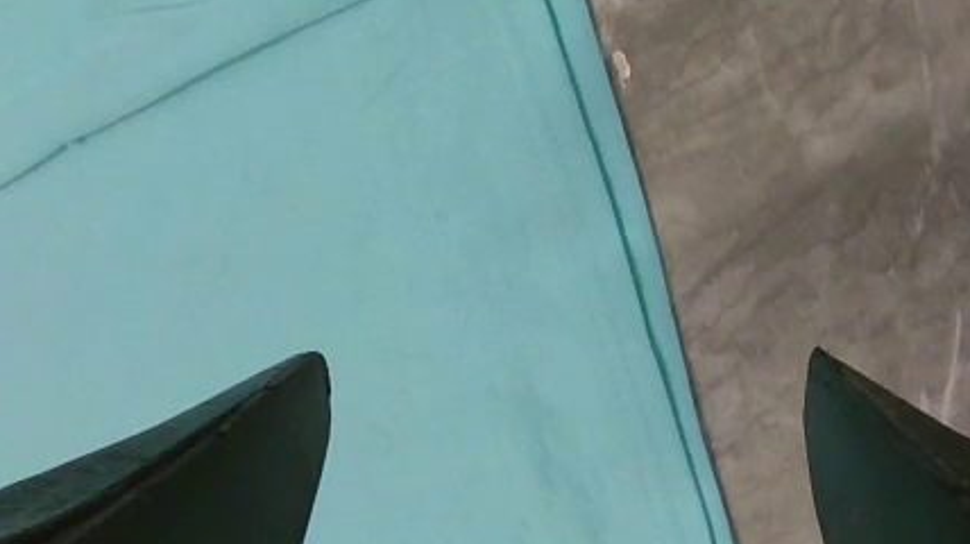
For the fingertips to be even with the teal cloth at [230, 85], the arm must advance 110 mm.
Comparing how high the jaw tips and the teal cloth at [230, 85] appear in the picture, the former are lower.
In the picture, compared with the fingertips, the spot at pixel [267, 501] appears lower.
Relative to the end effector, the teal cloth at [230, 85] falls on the left.
